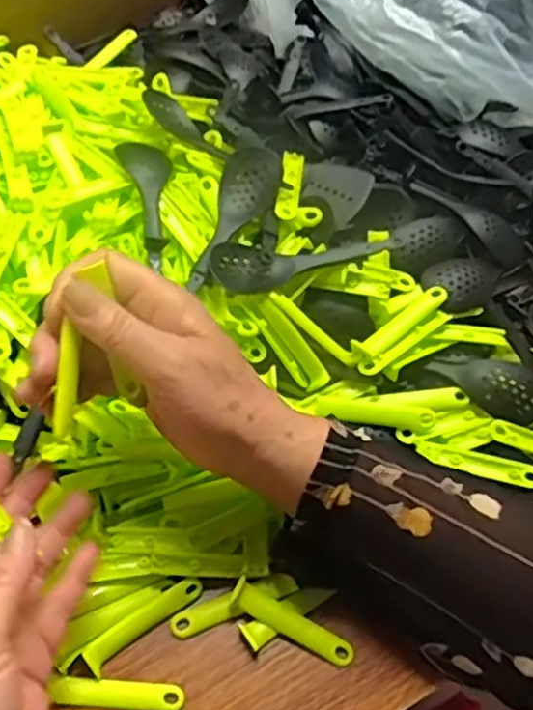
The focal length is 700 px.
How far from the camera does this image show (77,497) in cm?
37.0

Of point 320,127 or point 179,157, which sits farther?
point 320,127

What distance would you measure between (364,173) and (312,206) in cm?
5.7

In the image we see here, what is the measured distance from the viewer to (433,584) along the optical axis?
35.4cm

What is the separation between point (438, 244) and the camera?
50.4 cm

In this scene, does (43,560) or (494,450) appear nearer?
(43,560)

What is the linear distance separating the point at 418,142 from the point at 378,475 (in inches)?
11.31

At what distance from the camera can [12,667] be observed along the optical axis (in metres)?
0.266

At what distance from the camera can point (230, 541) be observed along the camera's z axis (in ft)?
1.330

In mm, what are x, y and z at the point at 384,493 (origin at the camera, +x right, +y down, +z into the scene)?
(58, 69, 350)

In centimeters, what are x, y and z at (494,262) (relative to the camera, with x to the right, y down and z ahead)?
(16.0, -6.5, 51.3)

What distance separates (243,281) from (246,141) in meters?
0.123

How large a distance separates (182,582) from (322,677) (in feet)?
0.309

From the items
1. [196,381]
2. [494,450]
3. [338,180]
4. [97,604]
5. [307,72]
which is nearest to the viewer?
[196,381]

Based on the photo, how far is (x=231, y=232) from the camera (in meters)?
0.464

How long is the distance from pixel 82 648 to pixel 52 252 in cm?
24.5

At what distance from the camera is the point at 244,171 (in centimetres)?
48.0

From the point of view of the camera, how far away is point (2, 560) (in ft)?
0.977

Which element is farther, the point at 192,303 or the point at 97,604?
the point at 97,604

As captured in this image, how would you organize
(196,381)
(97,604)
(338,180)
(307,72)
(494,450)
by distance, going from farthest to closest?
(307,72)
(338,180)
(494,450)
(97,604)
(196,381)

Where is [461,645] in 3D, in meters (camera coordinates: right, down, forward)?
(0.101, 0.151, 0.364)

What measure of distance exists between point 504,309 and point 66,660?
36.5 centimetres

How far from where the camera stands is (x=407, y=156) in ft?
1.741
